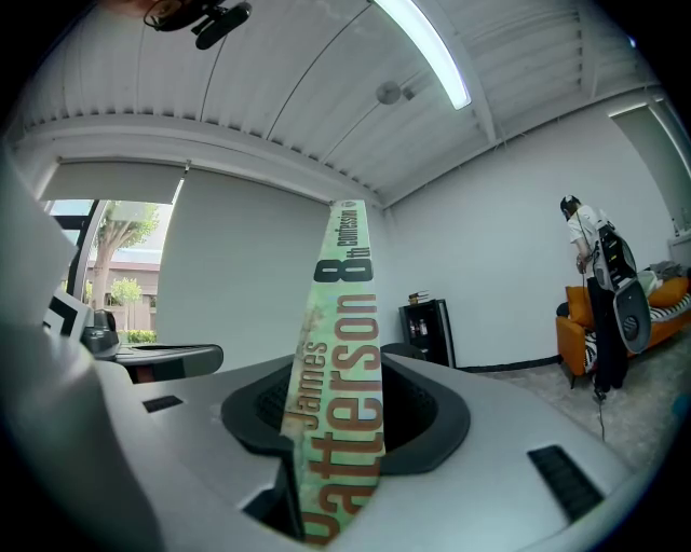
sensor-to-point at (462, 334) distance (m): 1.85
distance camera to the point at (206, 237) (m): 1.15
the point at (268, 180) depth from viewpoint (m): 1.65
